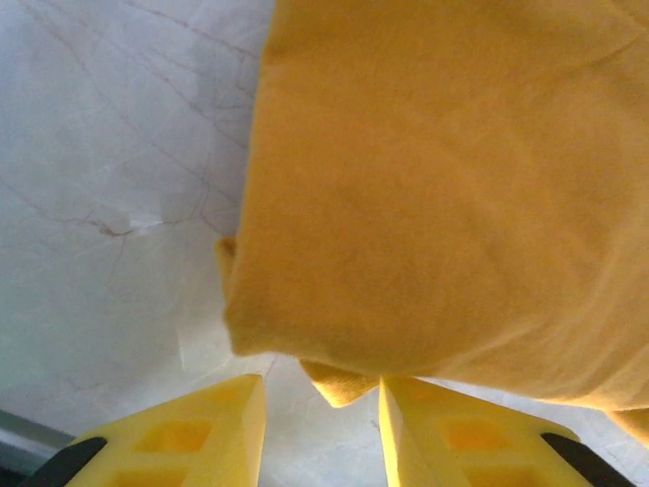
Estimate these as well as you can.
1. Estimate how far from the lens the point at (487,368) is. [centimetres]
8.4 centimetres.
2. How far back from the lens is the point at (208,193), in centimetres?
Estimated at 8.3 centimetres.
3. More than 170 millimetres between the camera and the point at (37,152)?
No.
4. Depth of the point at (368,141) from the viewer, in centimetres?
Approximately 7.5 centimetres.
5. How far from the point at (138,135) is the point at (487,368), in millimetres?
The distance is about 86 millimetres.
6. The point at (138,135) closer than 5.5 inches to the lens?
Yes.
